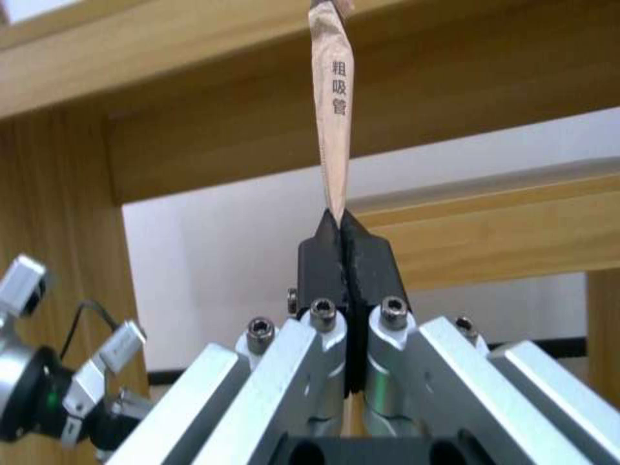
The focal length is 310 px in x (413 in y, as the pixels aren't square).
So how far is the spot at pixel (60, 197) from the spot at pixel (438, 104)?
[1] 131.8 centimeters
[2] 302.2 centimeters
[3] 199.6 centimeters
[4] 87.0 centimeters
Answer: [4]
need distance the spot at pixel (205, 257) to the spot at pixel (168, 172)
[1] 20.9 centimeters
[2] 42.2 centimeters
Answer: [2]
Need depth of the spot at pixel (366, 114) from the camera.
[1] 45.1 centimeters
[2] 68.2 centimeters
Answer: [2]
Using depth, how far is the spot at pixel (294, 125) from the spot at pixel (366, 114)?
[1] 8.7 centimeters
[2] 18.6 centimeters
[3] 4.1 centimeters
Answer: [2]
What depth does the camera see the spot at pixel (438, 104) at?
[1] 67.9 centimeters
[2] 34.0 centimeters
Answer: [1]
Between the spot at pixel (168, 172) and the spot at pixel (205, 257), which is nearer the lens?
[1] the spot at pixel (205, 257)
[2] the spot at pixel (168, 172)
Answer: [2]
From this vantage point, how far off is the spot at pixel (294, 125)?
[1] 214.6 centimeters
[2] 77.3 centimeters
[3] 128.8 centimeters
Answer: [2]
